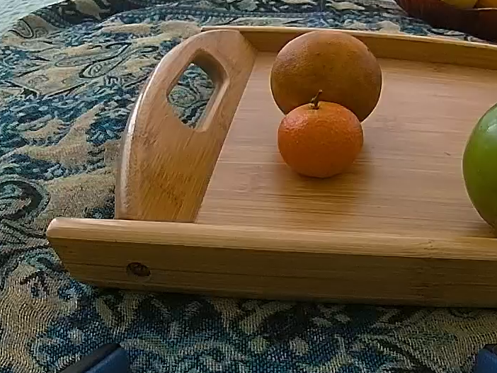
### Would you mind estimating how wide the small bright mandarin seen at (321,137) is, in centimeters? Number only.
3.5

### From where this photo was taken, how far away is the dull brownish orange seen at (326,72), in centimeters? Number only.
22.4

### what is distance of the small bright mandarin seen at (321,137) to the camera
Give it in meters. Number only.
0.206

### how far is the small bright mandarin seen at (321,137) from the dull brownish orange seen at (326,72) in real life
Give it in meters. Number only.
0.037

